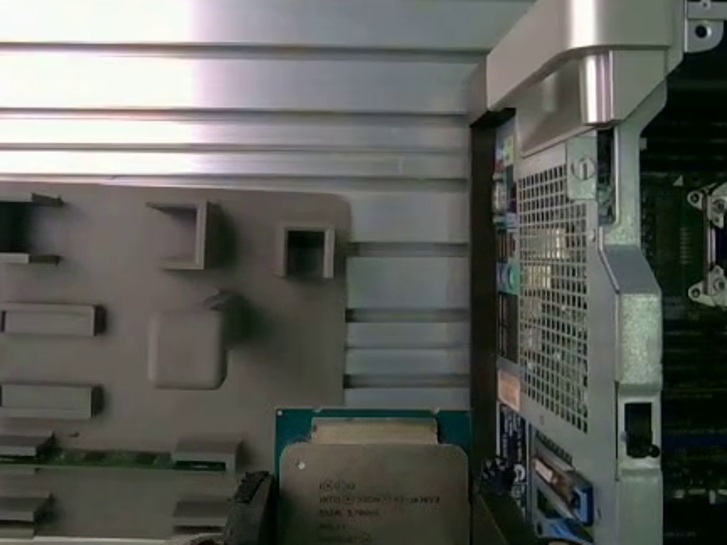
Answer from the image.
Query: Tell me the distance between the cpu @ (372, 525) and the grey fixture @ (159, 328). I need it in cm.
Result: 13.4 cm
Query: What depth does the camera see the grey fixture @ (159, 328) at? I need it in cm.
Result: 25.4 cm
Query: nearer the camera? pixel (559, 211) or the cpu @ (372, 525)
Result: the cpu @ (372, 525)
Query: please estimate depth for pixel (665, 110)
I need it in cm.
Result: 39.6 cm
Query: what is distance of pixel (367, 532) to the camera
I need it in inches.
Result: 6.0 in
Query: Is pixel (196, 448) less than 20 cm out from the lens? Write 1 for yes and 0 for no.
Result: 0
